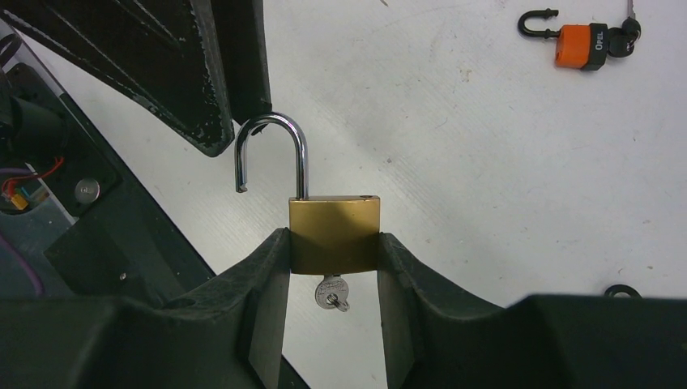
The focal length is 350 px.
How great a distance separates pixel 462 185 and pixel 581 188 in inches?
4.75

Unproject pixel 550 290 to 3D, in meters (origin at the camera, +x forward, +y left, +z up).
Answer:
(0.353, -0.212, -0.098)

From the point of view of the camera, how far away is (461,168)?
0.373 metres

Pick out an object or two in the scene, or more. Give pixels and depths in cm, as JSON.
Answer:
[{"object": "key", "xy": [330, 293], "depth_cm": 16.9}, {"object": "brass padlock", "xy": [334, 225], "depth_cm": 13.7}]

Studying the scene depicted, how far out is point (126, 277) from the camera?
0.387 meters

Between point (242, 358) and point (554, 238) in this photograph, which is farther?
point (554, 238)

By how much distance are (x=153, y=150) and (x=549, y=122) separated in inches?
17.36

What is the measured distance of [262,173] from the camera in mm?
391

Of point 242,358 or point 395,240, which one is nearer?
point 242,358

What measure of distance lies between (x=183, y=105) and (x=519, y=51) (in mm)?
384

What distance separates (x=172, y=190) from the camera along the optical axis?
39.8cm

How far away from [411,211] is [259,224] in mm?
165

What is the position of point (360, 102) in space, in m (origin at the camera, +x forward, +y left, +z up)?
(0.390, -0.022, 0.101)

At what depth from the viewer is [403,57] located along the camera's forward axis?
1.284 ft

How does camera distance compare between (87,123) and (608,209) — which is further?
(87,123)

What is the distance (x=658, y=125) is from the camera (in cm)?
36.1

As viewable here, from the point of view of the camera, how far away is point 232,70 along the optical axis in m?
0.143

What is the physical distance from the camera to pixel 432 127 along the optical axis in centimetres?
38.1
